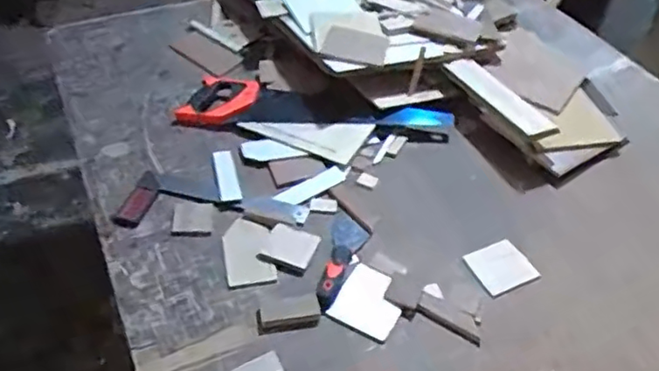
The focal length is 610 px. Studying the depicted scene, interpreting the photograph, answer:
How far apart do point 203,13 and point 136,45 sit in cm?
16.1

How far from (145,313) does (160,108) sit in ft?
1.541

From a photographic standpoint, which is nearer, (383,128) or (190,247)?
(190,247)

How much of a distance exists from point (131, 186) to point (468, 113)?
0.648 m

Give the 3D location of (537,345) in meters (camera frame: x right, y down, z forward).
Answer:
(0.297, 0.228, 0.873)

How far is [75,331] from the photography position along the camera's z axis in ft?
5.814

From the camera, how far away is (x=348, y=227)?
1000 millimetres

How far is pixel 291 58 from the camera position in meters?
1.267

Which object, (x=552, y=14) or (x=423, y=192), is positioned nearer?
(x=423, y=192)

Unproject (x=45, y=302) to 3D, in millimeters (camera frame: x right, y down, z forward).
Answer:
(-855, 352, 1801)

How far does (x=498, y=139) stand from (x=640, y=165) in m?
0.259

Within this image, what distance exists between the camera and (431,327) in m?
0.884

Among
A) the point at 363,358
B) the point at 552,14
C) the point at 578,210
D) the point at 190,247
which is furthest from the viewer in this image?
the point at 552,14

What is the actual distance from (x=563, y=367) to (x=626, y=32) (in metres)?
1.485

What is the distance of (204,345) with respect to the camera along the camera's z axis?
839mm

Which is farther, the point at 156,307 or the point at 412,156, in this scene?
the point at 412,156

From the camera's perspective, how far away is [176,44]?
1.299 m

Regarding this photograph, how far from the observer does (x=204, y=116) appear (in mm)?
1138

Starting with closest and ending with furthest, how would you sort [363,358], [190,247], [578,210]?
1. [363,358]
2. [190,247]
3. [578,210]

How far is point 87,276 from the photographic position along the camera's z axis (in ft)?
6.149

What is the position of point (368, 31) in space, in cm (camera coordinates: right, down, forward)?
(7.5, -30.0, 119.0)

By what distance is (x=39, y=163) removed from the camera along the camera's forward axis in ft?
6.474

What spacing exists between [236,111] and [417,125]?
34.8 centimetres
